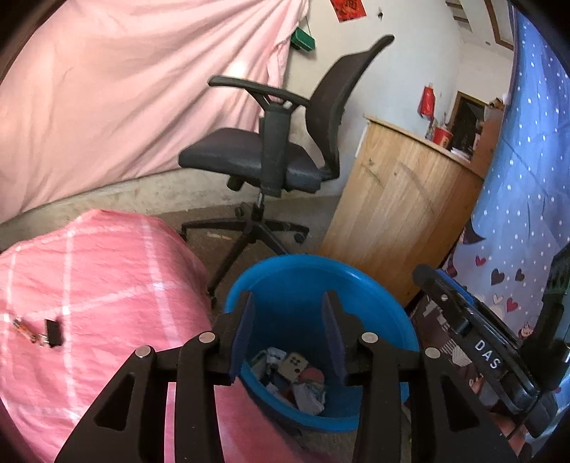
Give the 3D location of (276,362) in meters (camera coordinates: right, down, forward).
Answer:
(-0.021, 0.254, 0.407)

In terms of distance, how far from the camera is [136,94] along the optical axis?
0.60 m

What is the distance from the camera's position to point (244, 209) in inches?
48.03

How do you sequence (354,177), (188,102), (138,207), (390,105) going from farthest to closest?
1. (390,105)
2. (138,207)
3. (188,102)
4. (354,177)

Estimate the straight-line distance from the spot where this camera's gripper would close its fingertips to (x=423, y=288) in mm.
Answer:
104

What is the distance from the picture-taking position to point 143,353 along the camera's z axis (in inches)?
2.41

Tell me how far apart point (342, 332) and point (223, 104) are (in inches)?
42.42

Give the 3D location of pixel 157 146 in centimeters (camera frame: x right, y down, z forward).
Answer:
(-58.9, -42.9, 80.8)

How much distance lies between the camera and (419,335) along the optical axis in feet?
1.08

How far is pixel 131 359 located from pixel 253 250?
955 mm

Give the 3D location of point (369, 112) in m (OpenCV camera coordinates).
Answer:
(0.679, -1.042, 1.467)

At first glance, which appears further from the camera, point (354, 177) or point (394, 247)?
point (354, 177)

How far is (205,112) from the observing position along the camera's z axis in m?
0.83

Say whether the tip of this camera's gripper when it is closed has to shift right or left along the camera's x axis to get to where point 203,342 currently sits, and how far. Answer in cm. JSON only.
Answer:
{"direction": "left", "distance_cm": 3.1}

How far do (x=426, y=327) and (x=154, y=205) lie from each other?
124.9 centimetres

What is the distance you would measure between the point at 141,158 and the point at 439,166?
1130 mm

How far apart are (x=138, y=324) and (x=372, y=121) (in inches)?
27.70

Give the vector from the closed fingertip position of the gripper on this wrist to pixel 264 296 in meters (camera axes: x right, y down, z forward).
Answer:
(-0.032, 0.048, 0.185)

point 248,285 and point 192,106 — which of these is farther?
point 192,106

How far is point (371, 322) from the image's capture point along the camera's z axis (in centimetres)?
33.4

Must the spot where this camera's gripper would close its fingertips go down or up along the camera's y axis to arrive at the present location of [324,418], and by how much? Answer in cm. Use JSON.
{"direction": "down", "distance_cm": 13.0}

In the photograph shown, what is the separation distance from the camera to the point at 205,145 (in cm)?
58.1

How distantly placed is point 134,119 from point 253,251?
2.725ft

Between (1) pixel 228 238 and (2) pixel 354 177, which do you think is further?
(1) pixel 228 238

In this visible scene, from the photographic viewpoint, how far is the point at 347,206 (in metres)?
0.70

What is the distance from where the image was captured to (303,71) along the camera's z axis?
0.97m

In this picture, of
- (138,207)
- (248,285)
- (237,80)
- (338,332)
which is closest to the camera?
(338,332)
